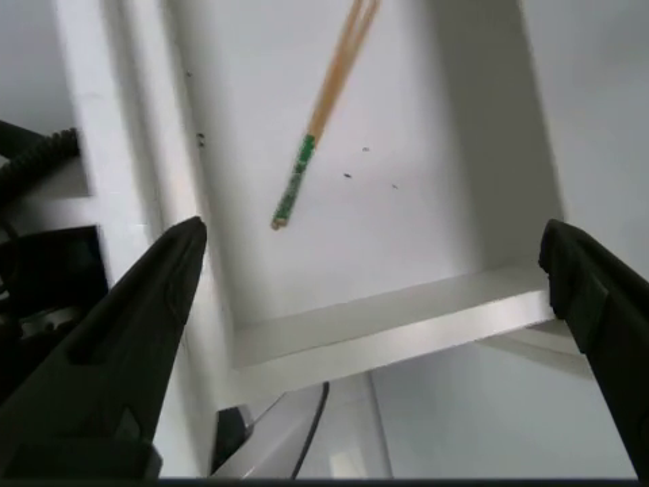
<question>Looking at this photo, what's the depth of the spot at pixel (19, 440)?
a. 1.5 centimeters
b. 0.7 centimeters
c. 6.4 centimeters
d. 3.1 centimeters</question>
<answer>c.</answer>
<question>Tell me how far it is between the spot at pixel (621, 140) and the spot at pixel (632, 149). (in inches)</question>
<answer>0.2 inches</answer>
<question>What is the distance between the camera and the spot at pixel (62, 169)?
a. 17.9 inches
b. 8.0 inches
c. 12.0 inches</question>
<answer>a.</answer>
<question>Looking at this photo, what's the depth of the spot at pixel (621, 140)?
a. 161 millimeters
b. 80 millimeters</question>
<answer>a.</answer>
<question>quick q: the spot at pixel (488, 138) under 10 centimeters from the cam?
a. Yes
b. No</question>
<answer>b.</answer>
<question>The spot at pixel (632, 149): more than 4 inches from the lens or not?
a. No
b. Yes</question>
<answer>b.</answer>
